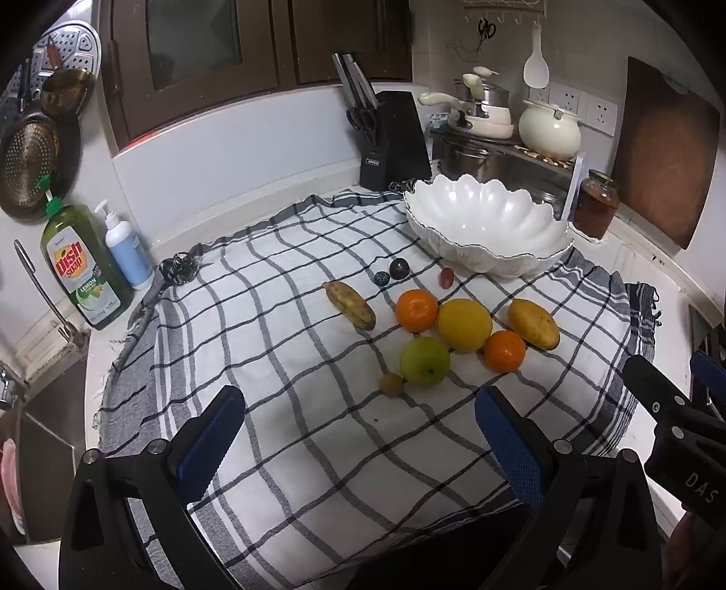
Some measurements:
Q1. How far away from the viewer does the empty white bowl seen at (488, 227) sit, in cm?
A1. Approximately 47.5 centimeters.

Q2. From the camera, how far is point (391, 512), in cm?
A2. Approximately 18.6 centimeters.

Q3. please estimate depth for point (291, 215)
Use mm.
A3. Approximately 536 millimeters.

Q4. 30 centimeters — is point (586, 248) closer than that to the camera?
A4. No.

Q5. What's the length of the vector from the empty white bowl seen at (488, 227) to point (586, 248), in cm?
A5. Approximately 24.5 centimeters.

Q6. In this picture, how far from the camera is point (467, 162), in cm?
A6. Approximately 58.6 centimeters.

